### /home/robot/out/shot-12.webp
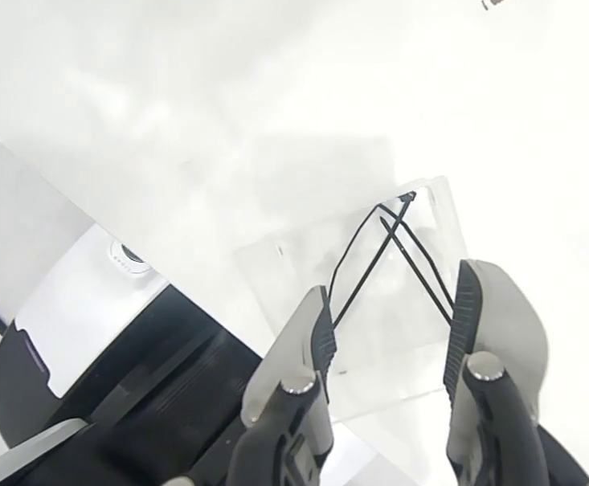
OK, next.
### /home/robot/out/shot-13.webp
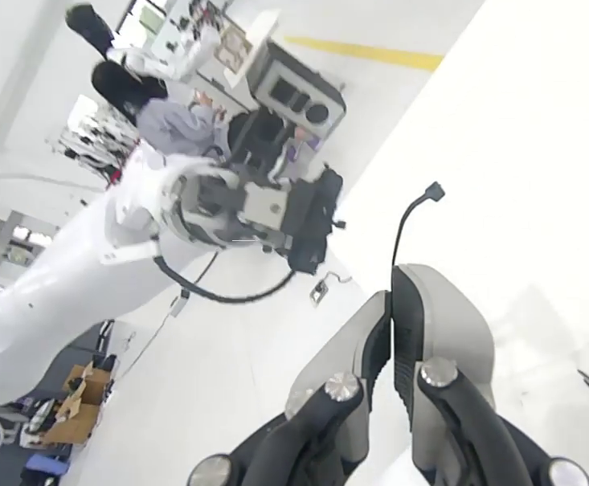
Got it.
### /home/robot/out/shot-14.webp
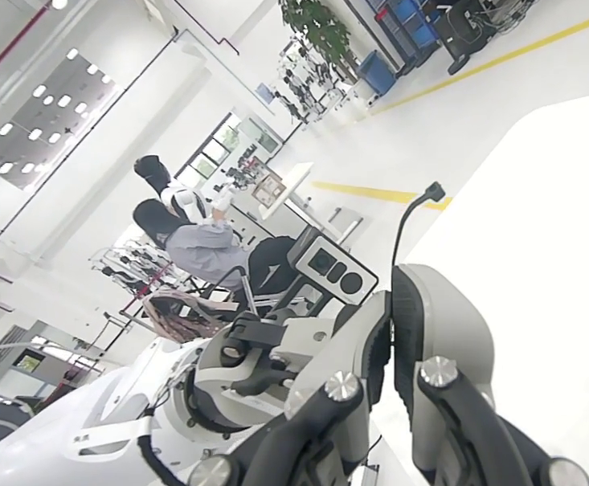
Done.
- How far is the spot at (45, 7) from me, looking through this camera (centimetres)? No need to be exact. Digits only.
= 608
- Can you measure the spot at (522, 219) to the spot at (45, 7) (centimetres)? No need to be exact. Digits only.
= 718
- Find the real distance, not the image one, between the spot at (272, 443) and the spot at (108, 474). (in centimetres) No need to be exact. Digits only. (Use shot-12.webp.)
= 58
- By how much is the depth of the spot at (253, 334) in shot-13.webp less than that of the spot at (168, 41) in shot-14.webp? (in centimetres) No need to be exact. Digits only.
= 404
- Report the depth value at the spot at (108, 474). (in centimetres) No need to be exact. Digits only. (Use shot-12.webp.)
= 53
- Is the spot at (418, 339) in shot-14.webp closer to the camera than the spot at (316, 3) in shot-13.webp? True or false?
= True.
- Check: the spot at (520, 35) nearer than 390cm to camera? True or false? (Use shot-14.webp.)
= True.
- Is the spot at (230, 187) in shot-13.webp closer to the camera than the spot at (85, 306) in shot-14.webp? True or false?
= True.
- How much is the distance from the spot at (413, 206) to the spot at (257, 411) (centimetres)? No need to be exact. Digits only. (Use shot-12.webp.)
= 13
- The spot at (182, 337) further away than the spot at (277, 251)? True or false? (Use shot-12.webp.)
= True.
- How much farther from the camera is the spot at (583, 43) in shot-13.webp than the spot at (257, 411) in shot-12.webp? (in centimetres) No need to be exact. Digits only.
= 28
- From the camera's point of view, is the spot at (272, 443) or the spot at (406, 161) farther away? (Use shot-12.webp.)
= spot at (406, 161)
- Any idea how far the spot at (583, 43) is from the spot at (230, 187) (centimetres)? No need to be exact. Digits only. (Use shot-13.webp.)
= 44
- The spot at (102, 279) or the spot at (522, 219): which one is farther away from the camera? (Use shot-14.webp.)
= spot at (102, 279)
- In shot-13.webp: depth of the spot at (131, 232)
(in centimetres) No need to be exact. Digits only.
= 38
